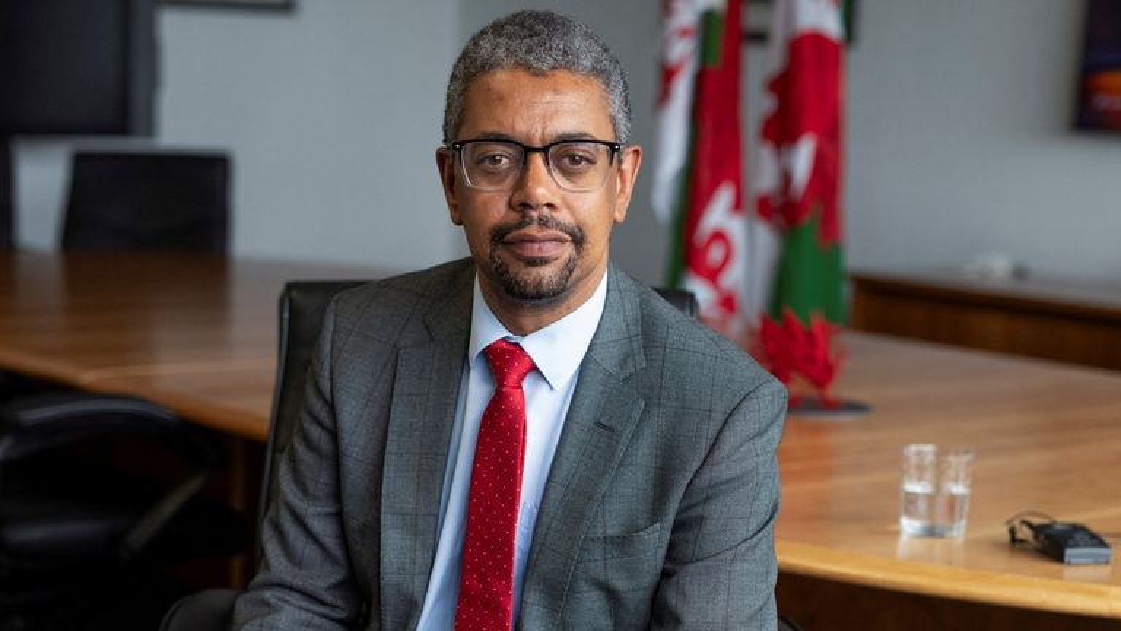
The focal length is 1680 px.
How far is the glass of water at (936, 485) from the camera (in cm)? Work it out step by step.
Endpoints: (934, 444), (934, 537)
True size ≈ 11.4 cm
Size in the image = 537 − 444 = 93 px
Depth = focal length × true size / size in the image = 1680 × 11.4 / 93 = 205.9 cm
